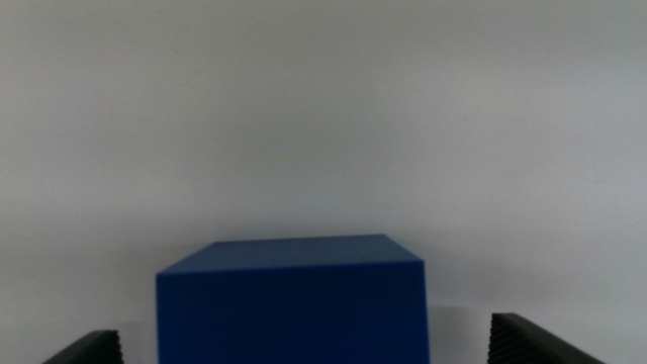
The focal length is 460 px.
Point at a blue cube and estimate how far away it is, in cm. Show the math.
Location: (293, 301)
Edge pixels: (157, 299), (426, 299)
Size in pixels = 426 - 157 = 269 px
Actual size ≈ 6.3 cm
Depth = focal length × actual size / size in pixels = 460 × 6.3 / 269 = 10.8 cm
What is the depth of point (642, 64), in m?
0.137
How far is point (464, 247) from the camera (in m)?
0.140
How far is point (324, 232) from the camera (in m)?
0.140
